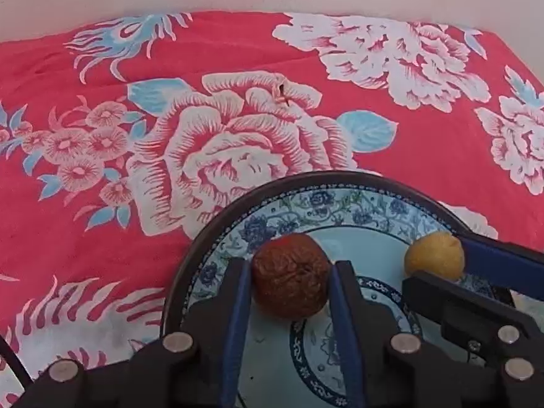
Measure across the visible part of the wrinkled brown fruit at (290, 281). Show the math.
True size ~ 2.9 cm
Opposite edges: (290, 234), (290, 319)
Size in the image = 319 - 234 = 85 px
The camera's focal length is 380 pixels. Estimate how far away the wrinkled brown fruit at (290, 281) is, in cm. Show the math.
Distance = focal length * true size / size in the image = 380 * 2.9 / 85 = 13.0 cm
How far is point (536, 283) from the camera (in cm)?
12.0
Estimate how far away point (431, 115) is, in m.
0.233
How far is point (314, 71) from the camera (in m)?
0.233
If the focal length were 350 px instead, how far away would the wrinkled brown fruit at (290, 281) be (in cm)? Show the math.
Distance = focal length * true size / size in the image = 350 * 2.9 / 85 = 11.9 cm
